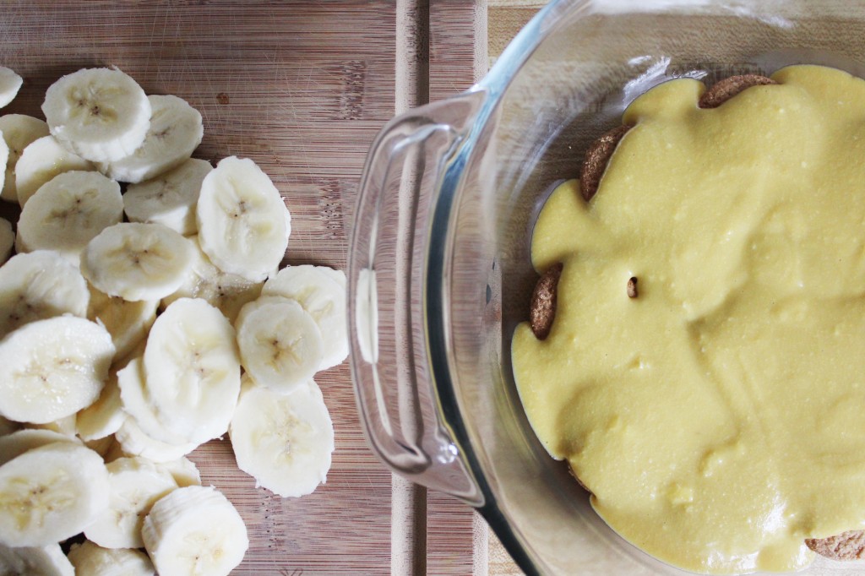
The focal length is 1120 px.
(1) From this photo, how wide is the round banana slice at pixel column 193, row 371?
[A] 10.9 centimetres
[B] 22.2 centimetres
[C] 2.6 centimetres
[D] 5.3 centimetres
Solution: [C]
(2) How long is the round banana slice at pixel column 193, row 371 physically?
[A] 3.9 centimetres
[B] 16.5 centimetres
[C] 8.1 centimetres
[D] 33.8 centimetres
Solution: [A]
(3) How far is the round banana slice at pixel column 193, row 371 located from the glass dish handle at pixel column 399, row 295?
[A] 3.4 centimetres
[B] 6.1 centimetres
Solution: [B]
